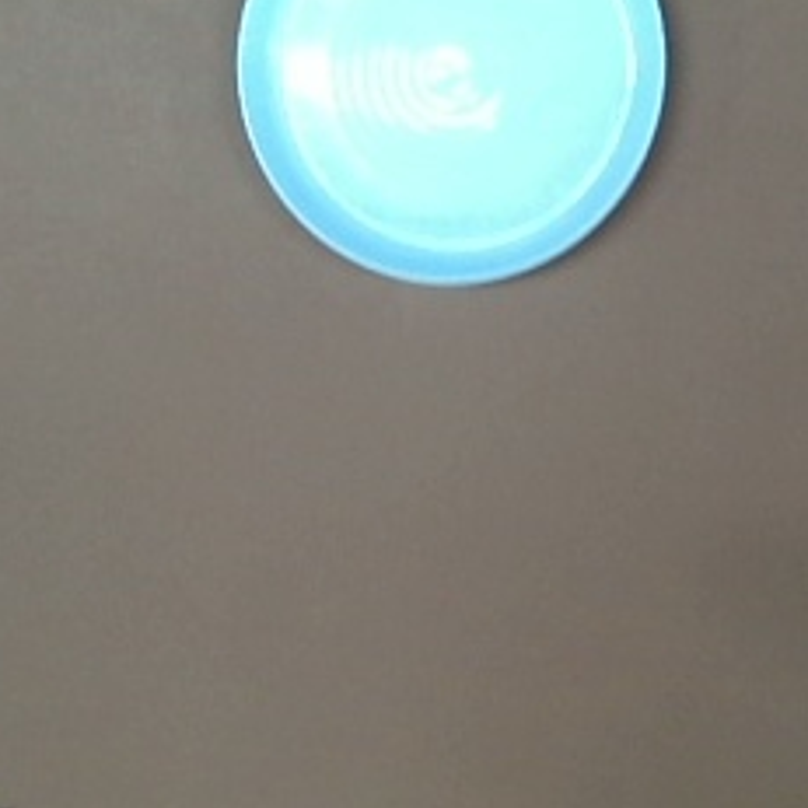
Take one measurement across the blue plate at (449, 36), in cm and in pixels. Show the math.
True span ≈ 18.3 cm
Edge pixels: (239, 62), (662, 62)
Apparent span = 662 - 239 = 423 px
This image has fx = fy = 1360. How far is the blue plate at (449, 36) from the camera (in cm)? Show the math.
Distance from the camera = focal length × true span / apparent span = 1360 × 18.3 / 423 = 58.8 cm
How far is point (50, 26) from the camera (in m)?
0.614
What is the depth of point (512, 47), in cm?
58.4
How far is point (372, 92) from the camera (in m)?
0.594
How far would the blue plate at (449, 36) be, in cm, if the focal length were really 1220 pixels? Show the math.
Distance from the camera = focal length × true span / apparent span = 1220 × 18.3 / 423 = 52.8 cm
